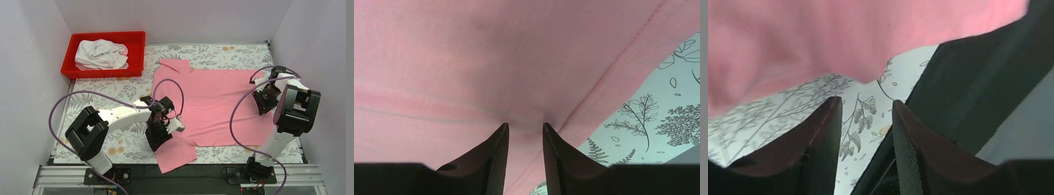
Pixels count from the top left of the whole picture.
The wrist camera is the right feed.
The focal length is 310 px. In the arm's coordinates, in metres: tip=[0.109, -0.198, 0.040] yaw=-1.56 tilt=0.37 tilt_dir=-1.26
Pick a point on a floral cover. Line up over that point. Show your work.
Floral cover: pixel (778, 119)
Going straight down, the gripper lands at: (848, 69)
Gap right in the picture ~ -0.042 m
Gap up in the picture ~ -0.028 m
Picture right, in the arm's axes = (cos(yaw), sin(yaw)) = (cos(-1.56), sin(-1.56)) = (0.011, -1.000)
Picture up, in the arm's axes = (-sin(yaw), cos(yaw)) = (1.000, 0.011)
Move = gap right * picture right + gap up * picture up = -0.042 * (0.011, -1.000) + (-0.028) * (1.000, 0.011) = (-0.028, 0.042) m
Goal = tip + move = (0.109, -0.198) + (-0.028, 0.042) = (0.081, -0.156) m
Length of the move = sqrt((-0.028)**2 + 0.042**2) = 0.050 m
Lined up already (within 0.02 m)? 0.050 >= 0.02, so no
